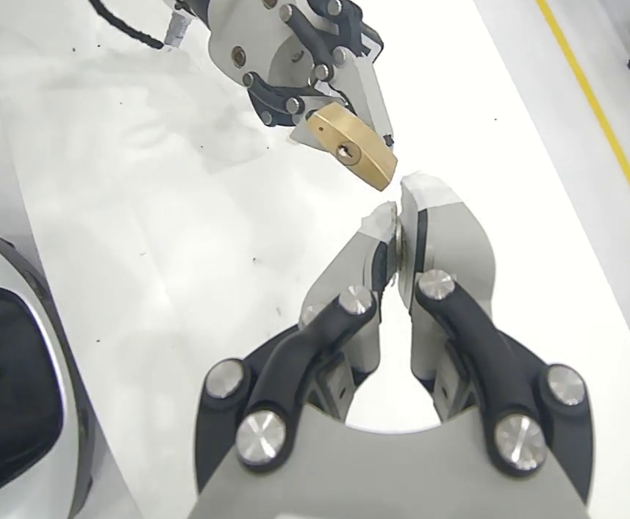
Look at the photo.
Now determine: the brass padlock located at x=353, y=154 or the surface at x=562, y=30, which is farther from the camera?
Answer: The surface at x=562, y=30
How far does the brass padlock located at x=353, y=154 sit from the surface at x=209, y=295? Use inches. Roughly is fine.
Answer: About 9 in
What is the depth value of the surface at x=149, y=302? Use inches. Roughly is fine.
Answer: About 13 in
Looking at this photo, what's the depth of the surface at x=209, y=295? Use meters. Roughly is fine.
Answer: About 0.33 m
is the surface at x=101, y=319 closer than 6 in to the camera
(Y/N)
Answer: N
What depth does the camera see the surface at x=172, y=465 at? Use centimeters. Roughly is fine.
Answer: About 32 cm
